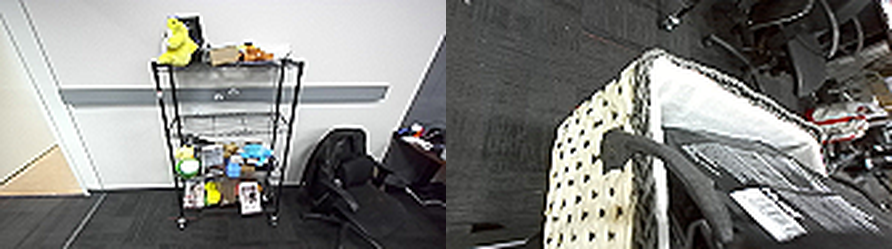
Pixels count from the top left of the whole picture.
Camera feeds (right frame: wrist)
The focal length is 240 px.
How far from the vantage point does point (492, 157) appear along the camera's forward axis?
2.260 ft

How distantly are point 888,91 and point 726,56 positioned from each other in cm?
164.9

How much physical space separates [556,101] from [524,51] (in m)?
0.197

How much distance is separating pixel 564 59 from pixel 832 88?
9.563 ft

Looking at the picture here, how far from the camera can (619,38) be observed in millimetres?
1083

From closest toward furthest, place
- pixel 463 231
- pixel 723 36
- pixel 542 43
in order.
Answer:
pixel 463 231, pixel 542 43, pixel 723 36

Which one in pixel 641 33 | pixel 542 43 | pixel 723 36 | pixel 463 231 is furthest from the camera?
pixel 723 36

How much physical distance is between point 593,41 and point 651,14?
0.416 meters

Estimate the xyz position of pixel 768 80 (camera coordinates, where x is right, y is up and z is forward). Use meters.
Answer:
(0.840, 0.413, 1.945)

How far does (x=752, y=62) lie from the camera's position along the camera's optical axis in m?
1.512

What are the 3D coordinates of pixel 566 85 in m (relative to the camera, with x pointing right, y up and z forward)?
(-0.367, 0.167, 0.878)

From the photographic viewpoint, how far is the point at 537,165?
2.489ft

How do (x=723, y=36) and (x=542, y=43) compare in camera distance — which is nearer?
(x=542, y=43)

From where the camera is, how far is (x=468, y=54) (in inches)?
27.88

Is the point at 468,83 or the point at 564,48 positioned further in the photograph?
the point at 564,48

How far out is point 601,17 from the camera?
104.4 cm

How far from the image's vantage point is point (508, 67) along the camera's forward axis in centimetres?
76.9

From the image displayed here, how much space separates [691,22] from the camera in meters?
1.461

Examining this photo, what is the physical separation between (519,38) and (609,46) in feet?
1.137

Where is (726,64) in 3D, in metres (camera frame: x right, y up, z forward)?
(0.406, 0.448, 1.604)

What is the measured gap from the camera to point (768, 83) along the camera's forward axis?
6.347 ft

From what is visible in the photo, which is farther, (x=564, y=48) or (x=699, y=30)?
(x=699, y=30)

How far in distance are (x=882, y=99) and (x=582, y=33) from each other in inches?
104.05
